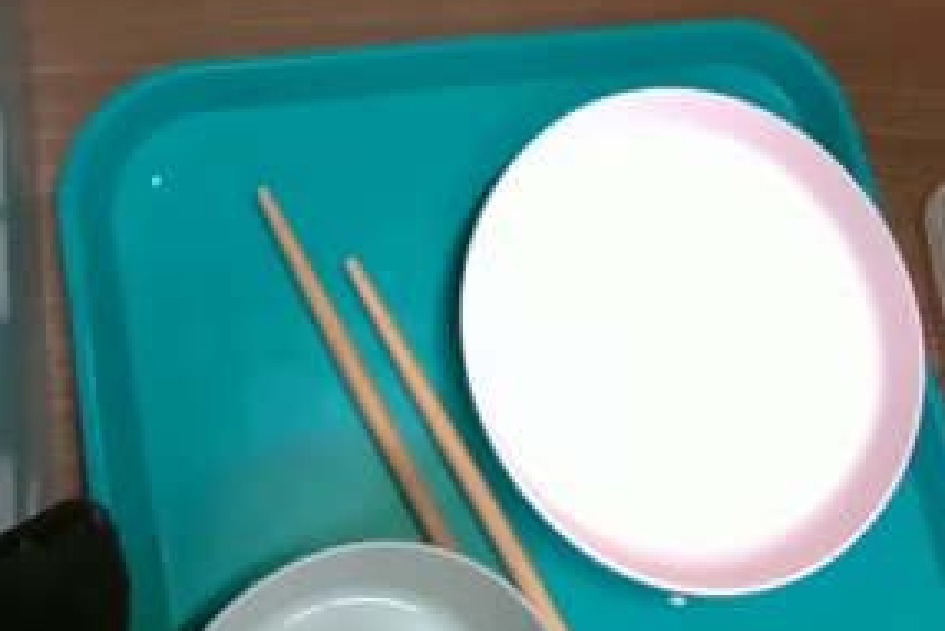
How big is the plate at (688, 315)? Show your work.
True span: about 18.6 cm
Opposite edges: (576, 110), (808, 574)
Span in the image = sqrt((808 - 576)^2 + (574 - 110)^2) = 519 px
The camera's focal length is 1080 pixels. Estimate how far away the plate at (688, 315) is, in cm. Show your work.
Distance from the camera = focal length * true span / span in the image = 1080 * 18.6 / 519 = 38.7 cm
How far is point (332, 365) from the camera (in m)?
0.358
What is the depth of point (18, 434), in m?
0.277
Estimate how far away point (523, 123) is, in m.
0.414
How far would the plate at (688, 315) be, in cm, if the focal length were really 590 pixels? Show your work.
Distance from the camera = focal length * true span / span in the image = 590 * 18.6 / 519 = 21.1 cm
